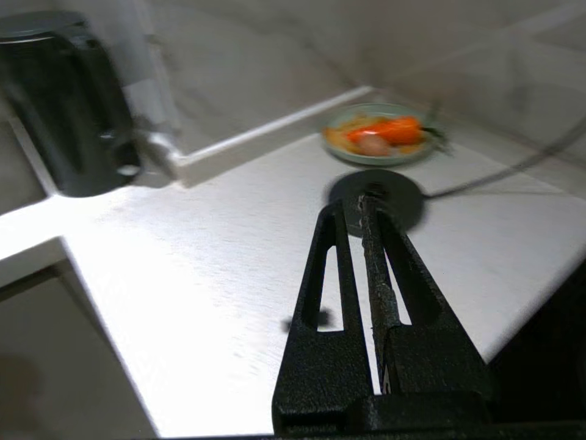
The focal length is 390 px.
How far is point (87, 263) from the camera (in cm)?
48.9
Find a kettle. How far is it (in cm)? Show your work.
Pixel: (60, 101)
Edge pixels: (20, 121), (116, 71)
Apparent size = sqrt((116 - 20)^2 + (121 - 71)^2) = 108 px
Physical size ≈ 14.4 cm
Distance = focal length * physical size / apparent size = 390 * 14.4 / 108 = 52.0 cm
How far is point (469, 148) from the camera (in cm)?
64.4
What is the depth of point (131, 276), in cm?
47.1
